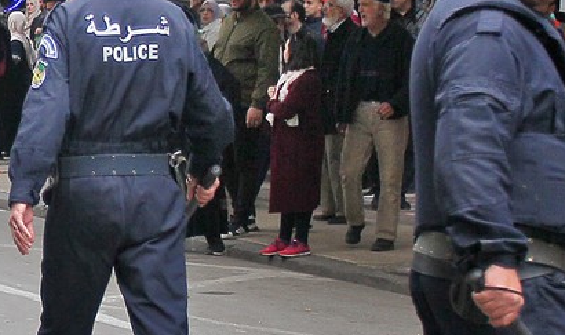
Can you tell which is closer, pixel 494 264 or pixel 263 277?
pixel 494 264

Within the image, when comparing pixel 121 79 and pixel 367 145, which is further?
pixel 367 145

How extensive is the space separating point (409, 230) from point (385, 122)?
5.40 ft

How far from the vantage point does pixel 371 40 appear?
40.8 ft

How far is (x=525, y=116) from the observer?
434cm

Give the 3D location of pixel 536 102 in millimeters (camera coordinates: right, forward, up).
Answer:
(644, 4367, 164)

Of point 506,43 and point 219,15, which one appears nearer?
point 506,43

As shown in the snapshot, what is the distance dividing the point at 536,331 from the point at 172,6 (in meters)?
2.28

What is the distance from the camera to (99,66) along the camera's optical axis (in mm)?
5814

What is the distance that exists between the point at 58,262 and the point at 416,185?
1.69 m

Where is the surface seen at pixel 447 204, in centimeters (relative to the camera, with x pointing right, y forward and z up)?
(40, 423, -9)

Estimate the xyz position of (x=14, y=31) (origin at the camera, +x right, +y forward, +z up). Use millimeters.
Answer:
(-3073, 19719, 1564)

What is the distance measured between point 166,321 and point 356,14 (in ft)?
37.4

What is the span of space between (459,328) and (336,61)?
888 centimetres

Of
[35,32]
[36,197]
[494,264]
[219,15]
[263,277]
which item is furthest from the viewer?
[35,32]

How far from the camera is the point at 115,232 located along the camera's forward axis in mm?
5771

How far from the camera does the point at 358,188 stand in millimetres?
12849

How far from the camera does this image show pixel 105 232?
5767 mm

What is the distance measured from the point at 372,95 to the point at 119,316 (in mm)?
3306

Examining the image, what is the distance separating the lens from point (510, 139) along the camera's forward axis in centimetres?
427

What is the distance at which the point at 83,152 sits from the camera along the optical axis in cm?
582

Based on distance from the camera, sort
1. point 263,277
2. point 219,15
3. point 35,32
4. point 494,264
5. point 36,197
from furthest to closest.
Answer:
point 35,32, point 219,15, point 263,277, point 36,197, point 494,264

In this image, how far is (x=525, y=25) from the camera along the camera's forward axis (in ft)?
14.6
